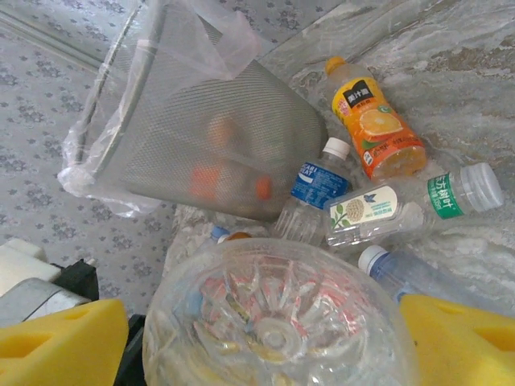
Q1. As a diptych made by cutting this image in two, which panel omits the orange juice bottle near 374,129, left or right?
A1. left

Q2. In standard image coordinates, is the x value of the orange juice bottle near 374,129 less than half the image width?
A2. no

